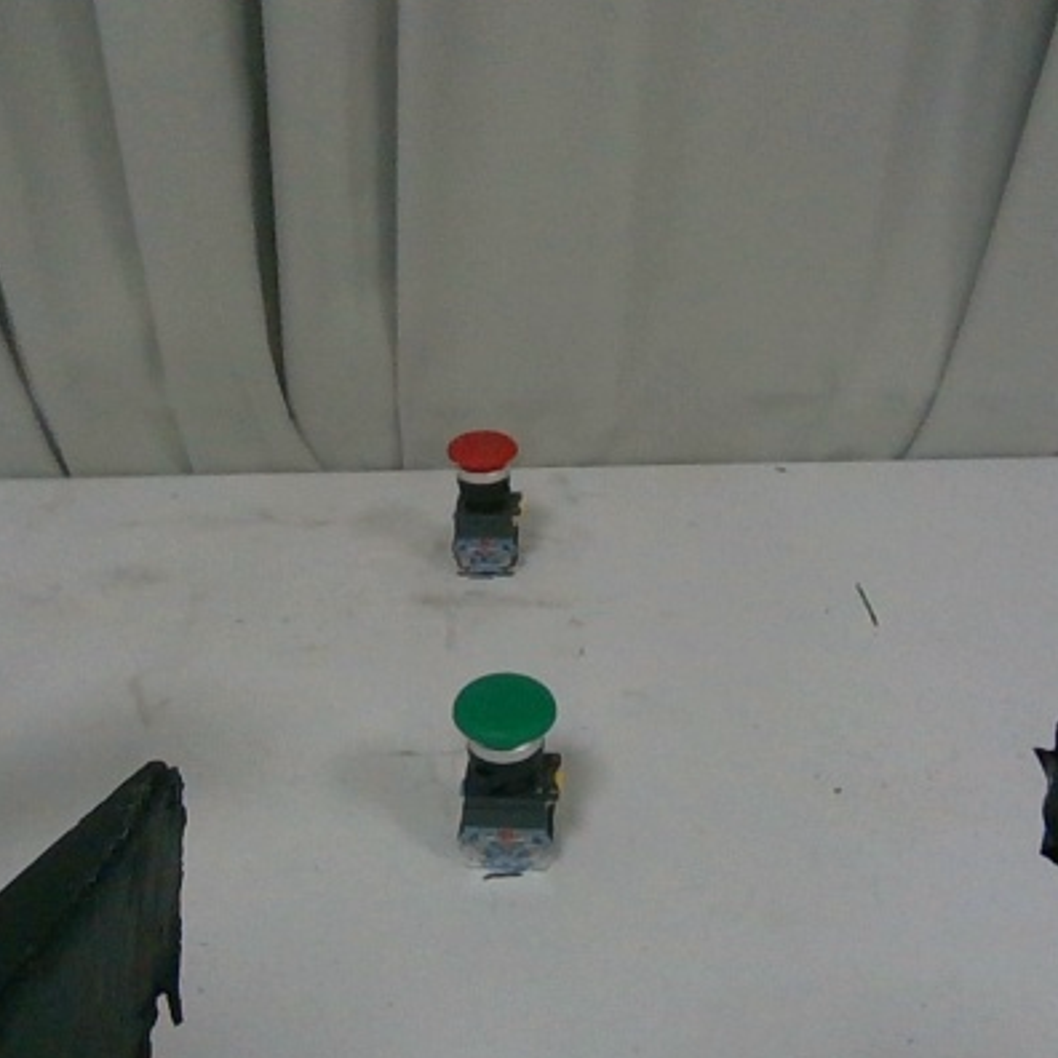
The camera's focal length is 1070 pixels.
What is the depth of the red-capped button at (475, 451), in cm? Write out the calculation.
Actual size ≈ 3.6 cm
Endpoints: (450, 451), (516, 451)
Size in the image = 516 − 450 = 66 px
Depth = focal length × actual size / size in the image = 1070 × 3.6 / 66 = 58.4 cm
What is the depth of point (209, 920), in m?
0.41
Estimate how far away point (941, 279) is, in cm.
62.1
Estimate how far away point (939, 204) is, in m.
0.60
